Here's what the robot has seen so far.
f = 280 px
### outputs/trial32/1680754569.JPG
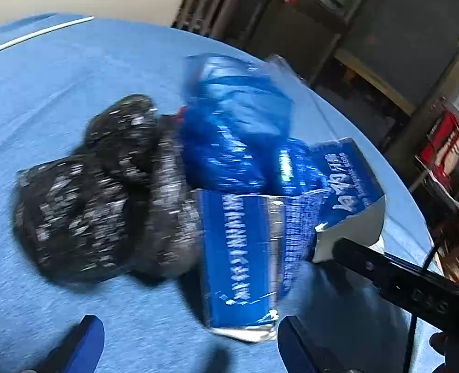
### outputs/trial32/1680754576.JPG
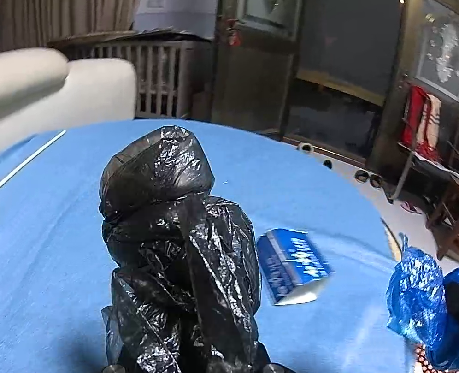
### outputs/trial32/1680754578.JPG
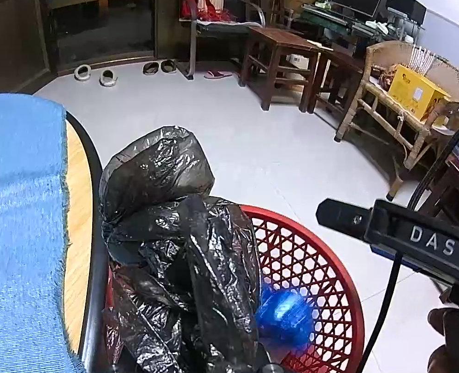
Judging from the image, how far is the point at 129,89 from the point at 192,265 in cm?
My estimate is 203.8 cm.

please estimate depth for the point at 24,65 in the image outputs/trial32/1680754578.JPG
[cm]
I'd estimate 163.3 cm.

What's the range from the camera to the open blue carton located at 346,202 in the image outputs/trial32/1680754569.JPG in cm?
Depth: 19.0 cm.

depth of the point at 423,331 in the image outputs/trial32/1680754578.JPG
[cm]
Around 81.7 cm.

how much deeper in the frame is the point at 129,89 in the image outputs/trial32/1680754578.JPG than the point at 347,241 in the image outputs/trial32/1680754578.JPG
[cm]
Close to 76.2 cm.

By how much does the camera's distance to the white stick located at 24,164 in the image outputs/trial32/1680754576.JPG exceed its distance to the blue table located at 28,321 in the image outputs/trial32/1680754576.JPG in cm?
28.1 cm more distance.

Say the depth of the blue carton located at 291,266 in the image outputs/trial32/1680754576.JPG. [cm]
It's about 30.7 cm away.

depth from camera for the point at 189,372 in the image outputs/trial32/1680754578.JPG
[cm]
Estimated at 7.8 cm.

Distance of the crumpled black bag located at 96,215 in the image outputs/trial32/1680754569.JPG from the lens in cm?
Around 12.6 cm.

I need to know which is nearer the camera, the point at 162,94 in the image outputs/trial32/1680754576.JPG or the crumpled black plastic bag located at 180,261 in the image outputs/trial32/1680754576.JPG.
Should be the crumpled black plastic bag located at 180,261 in the image outputs/trial32/1680754576.JPG.

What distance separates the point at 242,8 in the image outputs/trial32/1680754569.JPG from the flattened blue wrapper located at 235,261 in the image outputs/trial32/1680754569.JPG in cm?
I get 221.6 cm.

